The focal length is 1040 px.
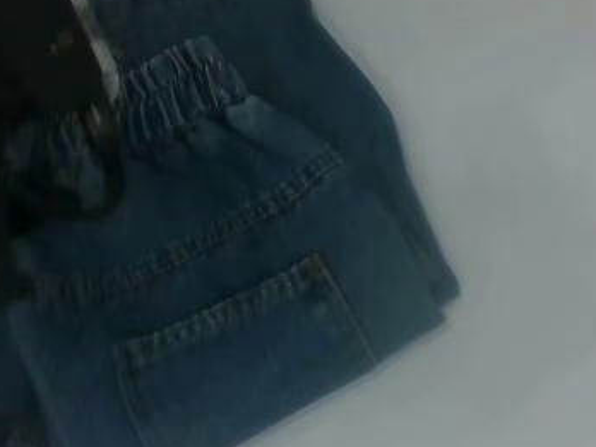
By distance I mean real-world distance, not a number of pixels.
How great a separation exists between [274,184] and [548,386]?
18.2cm

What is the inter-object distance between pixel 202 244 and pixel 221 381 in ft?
0.245

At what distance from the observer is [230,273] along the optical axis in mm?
552

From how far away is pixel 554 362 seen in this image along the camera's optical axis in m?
0.531

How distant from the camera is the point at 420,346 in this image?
21.60 inches

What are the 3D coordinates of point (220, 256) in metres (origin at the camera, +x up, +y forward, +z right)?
(-0.017, 0.555, -0.041)

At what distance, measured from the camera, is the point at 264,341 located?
53.9 centimetres

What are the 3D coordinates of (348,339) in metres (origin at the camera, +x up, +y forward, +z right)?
(-0.060, 0.535, 0.026)

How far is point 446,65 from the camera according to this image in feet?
1.964

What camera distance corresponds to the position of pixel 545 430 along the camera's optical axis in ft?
1.707

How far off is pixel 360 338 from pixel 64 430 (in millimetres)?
159

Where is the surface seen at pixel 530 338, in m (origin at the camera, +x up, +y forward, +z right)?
(-0.060, 0.538, 0.121)

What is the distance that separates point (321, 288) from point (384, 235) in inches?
1.75

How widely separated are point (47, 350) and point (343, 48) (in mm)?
240

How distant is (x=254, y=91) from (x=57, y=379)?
0.192m

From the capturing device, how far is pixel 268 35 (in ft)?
2.015

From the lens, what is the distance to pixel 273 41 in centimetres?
61.2

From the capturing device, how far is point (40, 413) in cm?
54.1
